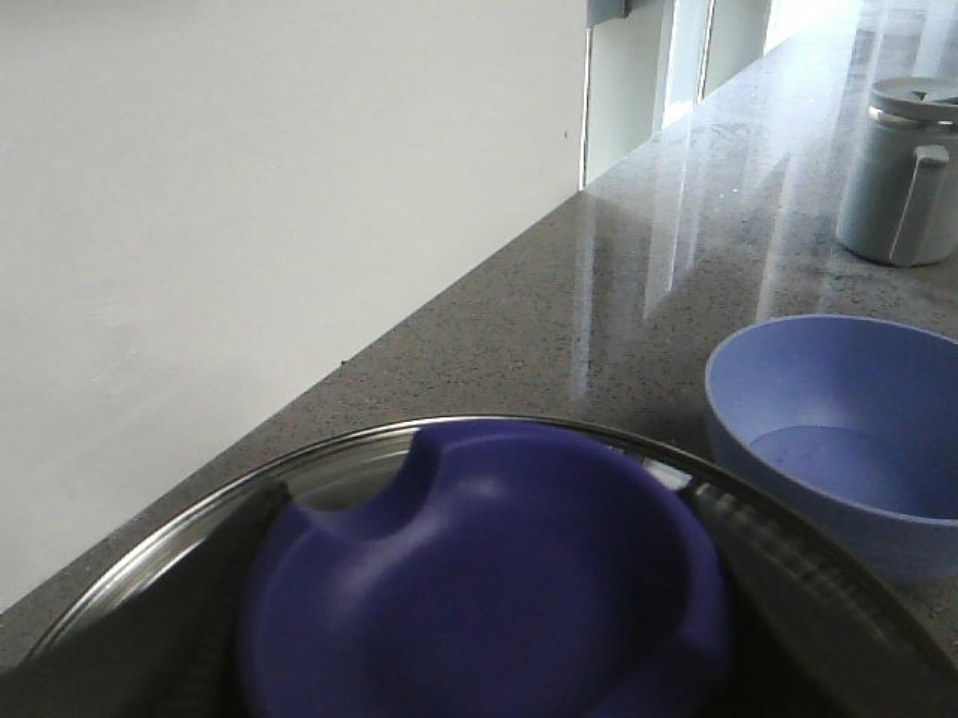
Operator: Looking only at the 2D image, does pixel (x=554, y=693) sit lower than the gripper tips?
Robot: Yes
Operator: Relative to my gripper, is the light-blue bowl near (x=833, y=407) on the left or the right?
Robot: Right
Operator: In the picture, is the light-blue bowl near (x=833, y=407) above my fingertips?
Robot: Yes
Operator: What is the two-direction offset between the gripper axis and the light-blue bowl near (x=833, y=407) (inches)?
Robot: 7.8 inches to the right, then 4.4 inches down
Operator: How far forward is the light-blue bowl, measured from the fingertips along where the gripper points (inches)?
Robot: Roughly 10.5 inches
